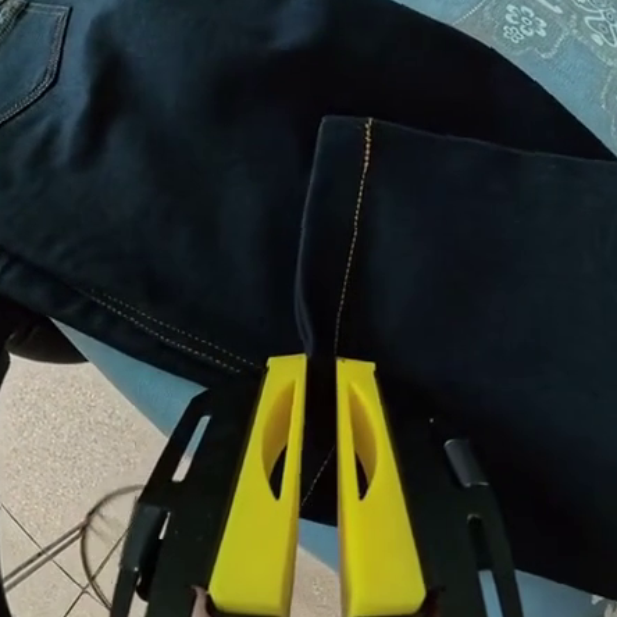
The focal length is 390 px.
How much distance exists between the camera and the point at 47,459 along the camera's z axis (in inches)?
29.17

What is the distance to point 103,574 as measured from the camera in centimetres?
70.2

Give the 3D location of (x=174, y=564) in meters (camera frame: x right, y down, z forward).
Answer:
(-0.025, 0.044, 0.057)

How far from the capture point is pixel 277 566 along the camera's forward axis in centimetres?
5.8

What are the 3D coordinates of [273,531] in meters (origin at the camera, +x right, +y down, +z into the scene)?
(-0.007, 0.041, 0.064)

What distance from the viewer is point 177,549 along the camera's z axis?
60 mm

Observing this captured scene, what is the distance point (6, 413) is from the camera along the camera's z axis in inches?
29.97

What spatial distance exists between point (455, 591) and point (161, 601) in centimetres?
5.1

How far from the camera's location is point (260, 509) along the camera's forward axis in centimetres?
6.9

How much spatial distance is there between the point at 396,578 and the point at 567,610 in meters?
0.235

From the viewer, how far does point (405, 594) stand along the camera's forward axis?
53 mm

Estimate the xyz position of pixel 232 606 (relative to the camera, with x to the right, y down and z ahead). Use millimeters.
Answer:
(-13, 48, 51)

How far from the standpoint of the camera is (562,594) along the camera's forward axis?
0.548ft

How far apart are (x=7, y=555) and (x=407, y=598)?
48.17 inches

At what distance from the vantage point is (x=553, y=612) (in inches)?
6.52

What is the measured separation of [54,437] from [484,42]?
98.5cm

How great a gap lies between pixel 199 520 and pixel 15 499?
1.067 metres
